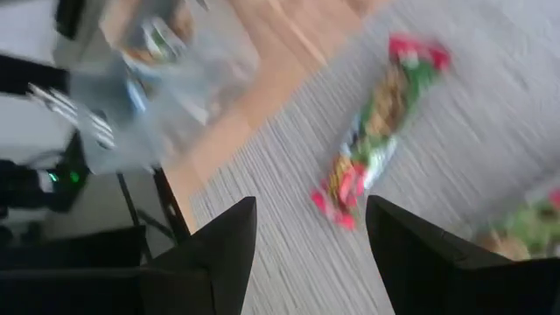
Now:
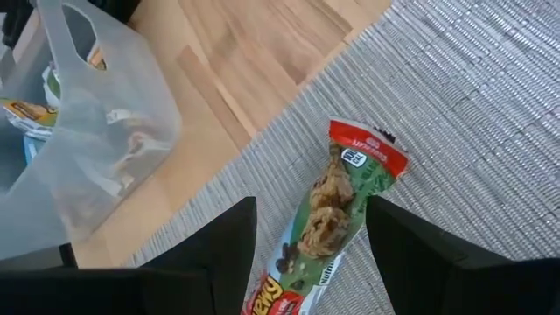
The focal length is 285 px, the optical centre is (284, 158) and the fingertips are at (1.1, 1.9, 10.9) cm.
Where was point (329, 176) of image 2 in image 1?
[389, 78]
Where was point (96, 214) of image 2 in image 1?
[188, 140]
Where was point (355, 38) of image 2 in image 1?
out of view
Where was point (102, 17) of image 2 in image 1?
out of view
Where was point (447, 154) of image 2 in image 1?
[481, 53]
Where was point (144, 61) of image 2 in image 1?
[225, 11]
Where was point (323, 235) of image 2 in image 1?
[387, 119]
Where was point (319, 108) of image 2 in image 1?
[379, 33]
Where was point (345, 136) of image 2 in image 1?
[402, 48]
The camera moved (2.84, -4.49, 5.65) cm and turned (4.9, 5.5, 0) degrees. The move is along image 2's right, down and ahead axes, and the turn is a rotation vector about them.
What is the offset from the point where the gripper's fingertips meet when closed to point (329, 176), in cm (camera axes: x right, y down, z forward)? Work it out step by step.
In image 1: (389, 78)
Lens distortion: small
Without the rotation = (389, 78) rotated by (-4.9, -5.5, 0) degrees = (357, 106)
Shift in y = 106 - 176 = -70 px
Pixels from centre = 106 - 158 = -52 px
Depth = (focal length × move down - pixels from centre × move ahead) / shift = (285 × (-4.49) - (-52) × 5.65) / (-70) = (-1279.65 - (-293.8)) / (-70) = -985.85 / (-70) = 14.1 cm
Right of the camera = (x - centre x) × depth / focal length = (329 - 284) × 14.1 / 285 = 2.2 cm
Down from the camera = (y - centre y) × depth / focal length = (176 - 158) × 14.1 / 285 = 0.9 cm
From the fingertips = (right, down, depth) - fingertips = (2.2, 0.9, 14.1) - (1.1, 1.9, 10.9) = (1.1, -1.0, 3.2) cm
Would the fingertips close on that exact spot? no
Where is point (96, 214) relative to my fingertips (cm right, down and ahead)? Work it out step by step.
In image 1: (188, 140)
Lens distortion: small
Without the rotation = (188, 140) rotated by (-4.9, -5.5, 0) degrees = (157, 164)
Shift in x = 157 - 96 = 61 px
Pixels from centre = 157 - 284 = -127 px
Depth = (focal length × move right - pixels from centre × move ahead) / shift = (285 × 2.84 - (-127) × 5.65) / 61 = (809.4 - (-717.55)) / 61 = 1526.95 / 61 = 25.0 cm
Right of the camera ≈ -16.7 cm
Down from the camera ≈ 5.0 cm
From the fingertips = (right, down, depth) - fingertips = (-16.7, 5.0, 25.0) - (1.1, 1.9, 10.9) = (-17.8, 3.1, 14.1) cm
Would the fingertips close on that exact spot? no
